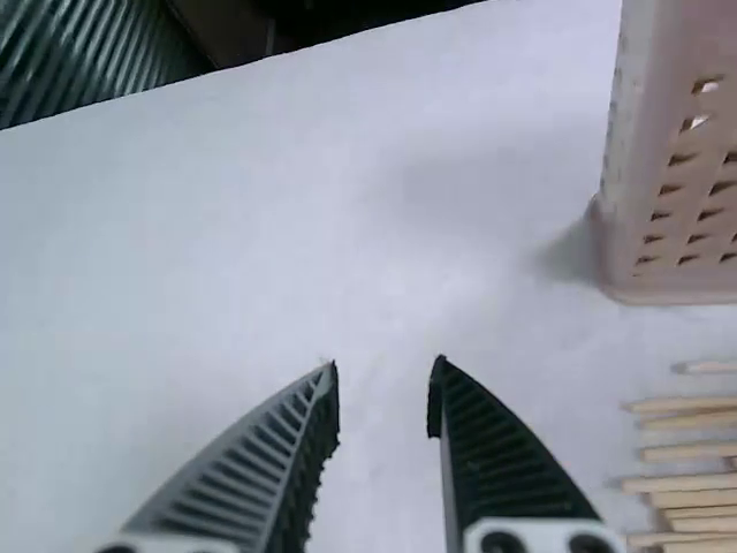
the surface at (409,167) camera range ... 30.3 centimeters
the surface at (530,224) camera distance ... 26.9 centimeters
the surface at (484,75) camera depth ... 32.1 centimeters
